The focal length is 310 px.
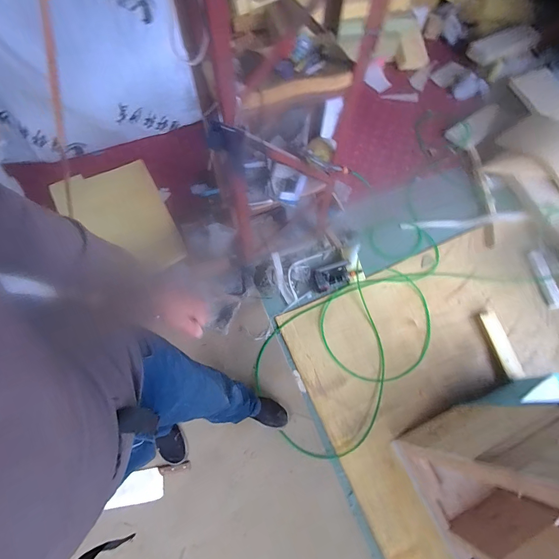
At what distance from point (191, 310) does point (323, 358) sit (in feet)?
2.179

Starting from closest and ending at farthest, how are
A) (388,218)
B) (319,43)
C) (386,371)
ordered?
(319,43), (386,371), (388,218)

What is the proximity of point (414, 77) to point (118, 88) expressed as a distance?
1904 mm

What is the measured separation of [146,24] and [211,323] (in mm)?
1486

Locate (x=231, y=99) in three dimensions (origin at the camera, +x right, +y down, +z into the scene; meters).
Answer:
(-0.117, -0.437, 0.754)

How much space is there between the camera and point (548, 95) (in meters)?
1.701

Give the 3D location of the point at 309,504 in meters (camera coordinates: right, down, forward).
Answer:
(0.112, 0.842, 1.163)

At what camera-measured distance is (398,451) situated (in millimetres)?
1241

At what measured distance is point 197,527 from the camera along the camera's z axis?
1.172 metres

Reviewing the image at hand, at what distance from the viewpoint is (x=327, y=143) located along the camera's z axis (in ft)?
3.626

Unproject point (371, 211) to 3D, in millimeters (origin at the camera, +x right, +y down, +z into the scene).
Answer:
(505, -372, 1710)

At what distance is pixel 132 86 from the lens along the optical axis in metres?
1.616

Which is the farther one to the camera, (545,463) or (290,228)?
(290,228)

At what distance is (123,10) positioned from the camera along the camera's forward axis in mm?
1463

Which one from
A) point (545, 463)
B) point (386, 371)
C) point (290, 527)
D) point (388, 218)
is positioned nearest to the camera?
point (545, 463)

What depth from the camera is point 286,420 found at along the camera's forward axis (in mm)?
1257

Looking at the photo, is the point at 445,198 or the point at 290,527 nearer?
the point at 290,527

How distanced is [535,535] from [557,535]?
2.06 inches

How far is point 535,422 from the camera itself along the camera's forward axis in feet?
2.704

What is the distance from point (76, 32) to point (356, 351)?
1.985 meters

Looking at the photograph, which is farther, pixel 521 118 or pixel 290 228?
pixel 521 118

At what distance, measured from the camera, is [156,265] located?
1.539 m

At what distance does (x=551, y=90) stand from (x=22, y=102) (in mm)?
2756
